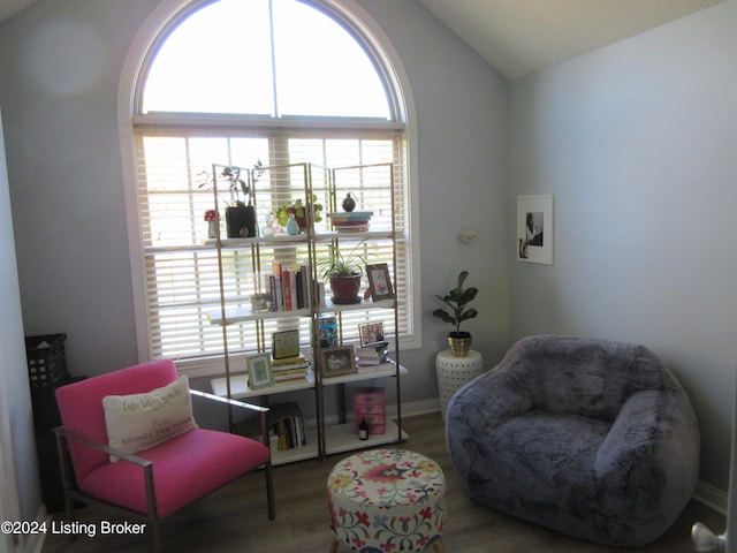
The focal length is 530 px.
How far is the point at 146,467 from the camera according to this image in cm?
215

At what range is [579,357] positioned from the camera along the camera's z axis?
3.12 meters

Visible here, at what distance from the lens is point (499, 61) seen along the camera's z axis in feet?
12.9

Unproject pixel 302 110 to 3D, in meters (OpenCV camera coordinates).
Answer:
(-0.46, -1.15, 3.67)

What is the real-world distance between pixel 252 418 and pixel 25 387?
130 cm

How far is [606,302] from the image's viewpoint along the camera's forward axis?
3.33 metres

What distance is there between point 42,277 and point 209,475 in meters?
1.66

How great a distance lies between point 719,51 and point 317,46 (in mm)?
2386

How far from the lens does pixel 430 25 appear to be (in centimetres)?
381

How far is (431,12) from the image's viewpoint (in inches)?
149

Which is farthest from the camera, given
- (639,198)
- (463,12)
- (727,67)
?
(463,12)

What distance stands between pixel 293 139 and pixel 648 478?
2.85 meters

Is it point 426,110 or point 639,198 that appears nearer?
point 639,198

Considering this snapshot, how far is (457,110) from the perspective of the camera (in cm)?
397

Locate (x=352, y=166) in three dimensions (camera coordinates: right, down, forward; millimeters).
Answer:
(-102, -724, 3500)

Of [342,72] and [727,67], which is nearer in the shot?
[727,67]

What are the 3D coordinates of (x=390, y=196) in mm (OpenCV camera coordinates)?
(154, -548, 3639)

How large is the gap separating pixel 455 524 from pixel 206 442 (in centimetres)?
131

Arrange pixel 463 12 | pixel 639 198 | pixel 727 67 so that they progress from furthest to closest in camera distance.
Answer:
1. pixel 463 12
2. pixel 639 198
3. pixel 727 67

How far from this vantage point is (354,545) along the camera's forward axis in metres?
2.16

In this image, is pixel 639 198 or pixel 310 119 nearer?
pixel 639 198

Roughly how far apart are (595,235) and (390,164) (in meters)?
1.38

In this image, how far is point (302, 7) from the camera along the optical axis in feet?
11.9
